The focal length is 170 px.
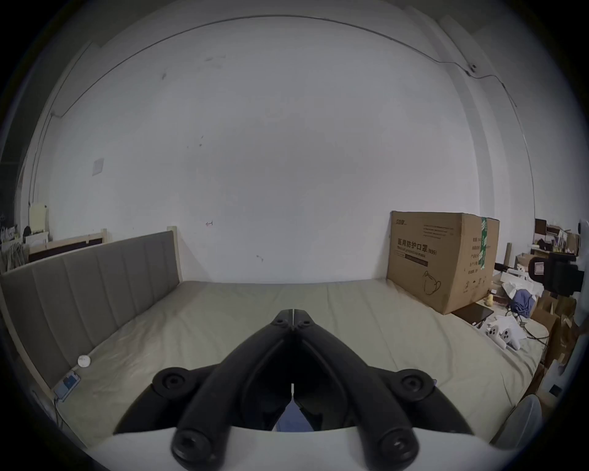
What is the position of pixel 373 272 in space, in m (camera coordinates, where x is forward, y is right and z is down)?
(1.178, 0.575, 0.265)

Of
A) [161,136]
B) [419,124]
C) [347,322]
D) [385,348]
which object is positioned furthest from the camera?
[419,124]

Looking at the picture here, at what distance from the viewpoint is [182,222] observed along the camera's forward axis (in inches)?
40.44

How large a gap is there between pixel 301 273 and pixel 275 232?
316 millimetres

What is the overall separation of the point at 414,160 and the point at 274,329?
60.32 inches

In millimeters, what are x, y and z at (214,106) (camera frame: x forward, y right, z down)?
(941, -574, -930)

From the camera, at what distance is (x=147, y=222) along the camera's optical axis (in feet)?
3.27

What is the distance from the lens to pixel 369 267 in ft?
3.84

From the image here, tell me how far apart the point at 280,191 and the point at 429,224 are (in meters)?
0.90

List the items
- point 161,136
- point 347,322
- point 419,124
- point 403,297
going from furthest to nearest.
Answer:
point 419,124 > point 161,136 > point 403,297 > point 347,322

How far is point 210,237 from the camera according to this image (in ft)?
3.47

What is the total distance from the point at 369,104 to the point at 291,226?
3.686 ft

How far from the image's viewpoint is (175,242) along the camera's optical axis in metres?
1.02

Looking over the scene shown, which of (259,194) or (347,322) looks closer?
(347,322)

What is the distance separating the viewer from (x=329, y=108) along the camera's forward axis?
39.53 inches

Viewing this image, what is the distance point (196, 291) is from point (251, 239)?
18.63 inches

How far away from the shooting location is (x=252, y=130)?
0.99 m

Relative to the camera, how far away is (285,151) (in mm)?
1028

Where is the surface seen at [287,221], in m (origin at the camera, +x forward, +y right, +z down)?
(1.086, -0.045, -0.090)

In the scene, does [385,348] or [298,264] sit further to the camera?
[298,264]

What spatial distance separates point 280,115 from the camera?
99.2cm

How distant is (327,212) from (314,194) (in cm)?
14.6

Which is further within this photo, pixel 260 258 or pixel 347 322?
pixel 260 258
